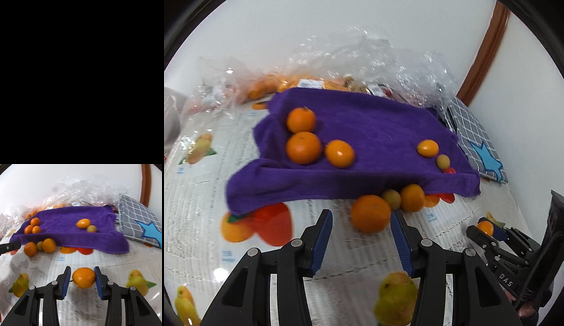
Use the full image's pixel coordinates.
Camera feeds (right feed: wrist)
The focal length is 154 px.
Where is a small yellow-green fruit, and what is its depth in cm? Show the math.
Position in the image: (392, 199)
Opposite edges: (386, 190), (399, 207)
Apparent size = √((399 - 386)² + (207 - 190)²) = 21 px
Actual size ≈ 2.4 cm
Depth = focal length × actual size / apparent size = 154 × 2.4 / 21 = 17.6 cm
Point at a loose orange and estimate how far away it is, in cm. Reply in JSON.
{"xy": [370, 214], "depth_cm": 13.9}
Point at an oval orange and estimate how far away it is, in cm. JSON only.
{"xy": [428, 148], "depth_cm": 24.4}
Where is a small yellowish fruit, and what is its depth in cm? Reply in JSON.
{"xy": [443, 161], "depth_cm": 24.0}
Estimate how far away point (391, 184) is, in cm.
16.8
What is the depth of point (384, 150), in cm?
23.8
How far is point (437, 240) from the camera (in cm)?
16.7
